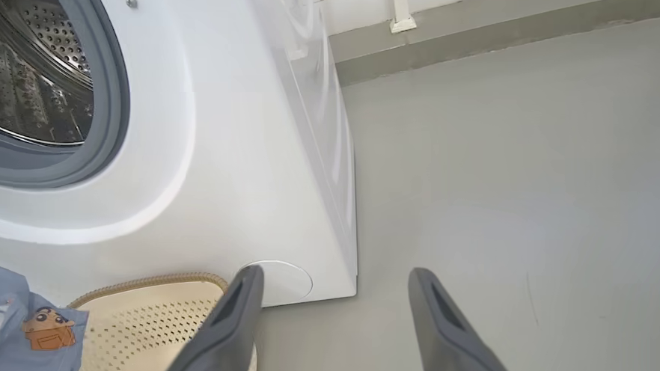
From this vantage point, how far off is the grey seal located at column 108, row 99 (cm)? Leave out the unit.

34.2

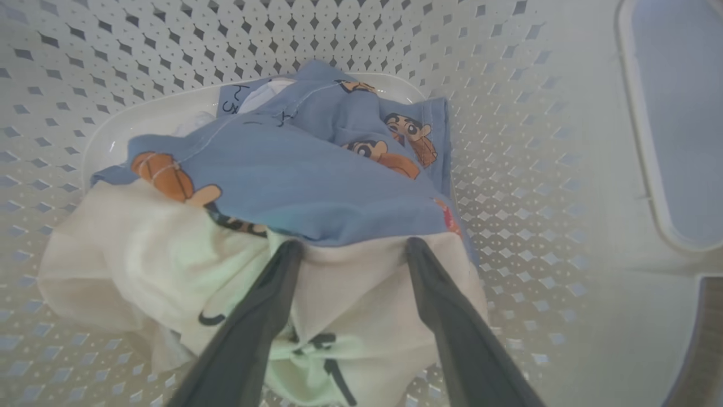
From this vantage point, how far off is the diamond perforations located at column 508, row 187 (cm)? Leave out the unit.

16.0

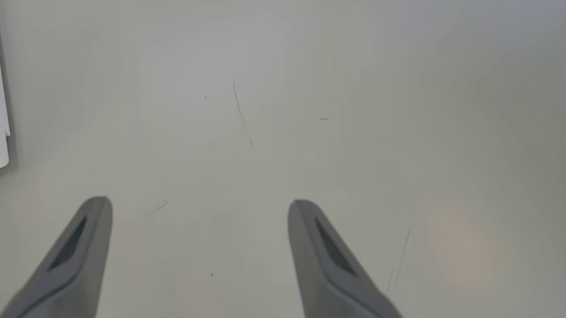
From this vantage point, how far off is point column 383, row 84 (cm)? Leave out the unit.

44.2

